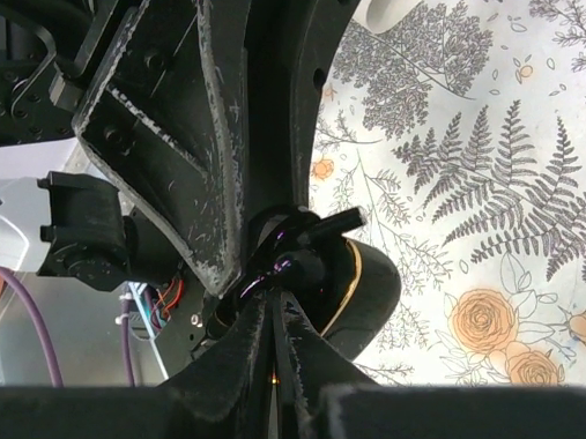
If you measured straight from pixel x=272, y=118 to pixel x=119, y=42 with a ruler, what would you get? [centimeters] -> Close to 5.6 centimeters.
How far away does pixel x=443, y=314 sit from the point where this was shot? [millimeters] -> 325 millimeters from the camera.
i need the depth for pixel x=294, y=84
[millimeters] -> Looks like 177 millimeters.
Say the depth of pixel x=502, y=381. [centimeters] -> Roughly 29.4 centimeters from the viewpoint.
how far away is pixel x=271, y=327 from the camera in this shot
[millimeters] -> That's 113 millimeters.
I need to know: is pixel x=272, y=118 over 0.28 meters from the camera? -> no
